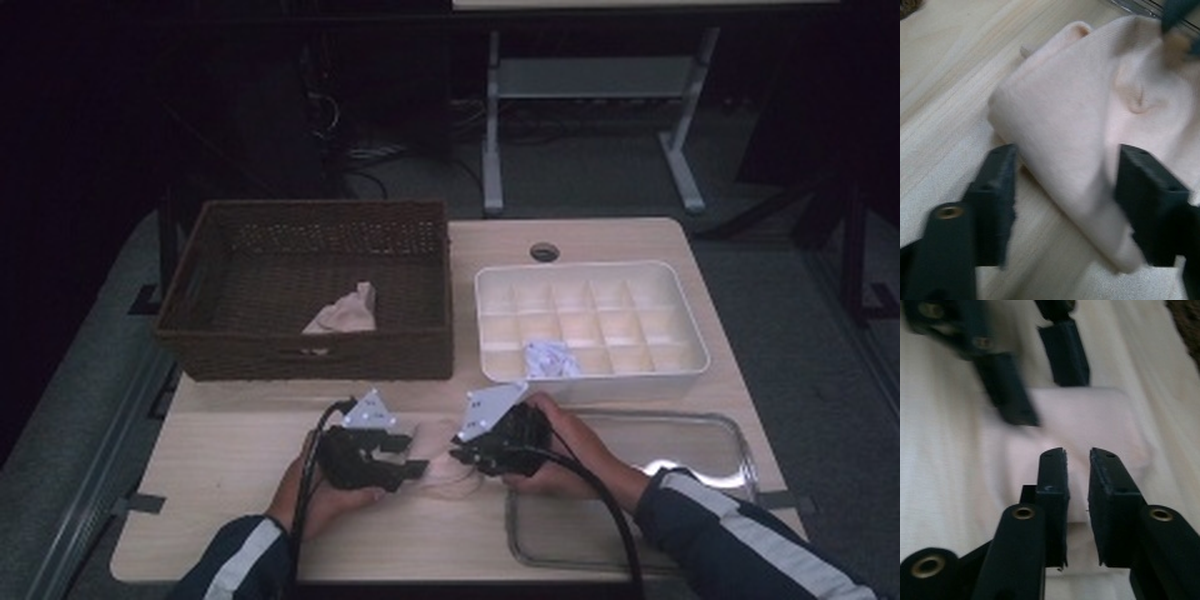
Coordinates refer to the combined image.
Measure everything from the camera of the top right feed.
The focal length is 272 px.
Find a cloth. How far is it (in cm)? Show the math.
Position in the image: (1090, 106)
Edge pixels: (1056, 35), (1194, 186)
Apparent size = √((1194 - 1056)² + (186 - 35)²) = 205 px
Actual size ≈ 7.7 cm
Distance from the camera = focal length × actual size / apparent size = 272 × 7.7 / 205 = 10.2 cm
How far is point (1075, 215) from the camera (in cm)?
9.9
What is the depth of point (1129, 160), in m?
0.08
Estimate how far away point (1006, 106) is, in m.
0.09
